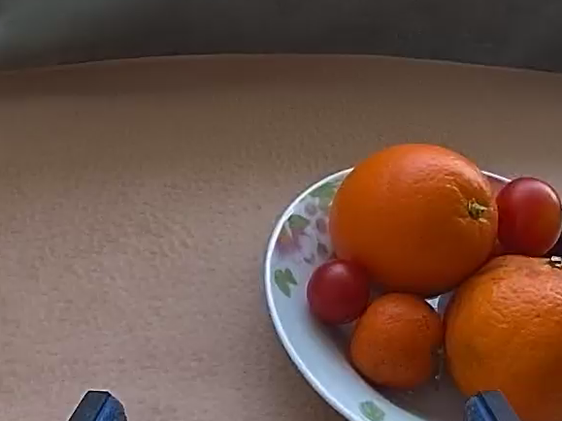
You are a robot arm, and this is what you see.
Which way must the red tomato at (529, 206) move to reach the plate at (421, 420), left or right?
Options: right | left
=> left
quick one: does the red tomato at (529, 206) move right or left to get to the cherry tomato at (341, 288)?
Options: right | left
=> left
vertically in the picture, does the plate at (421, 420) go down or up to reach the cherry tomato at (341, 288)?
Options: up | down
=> up
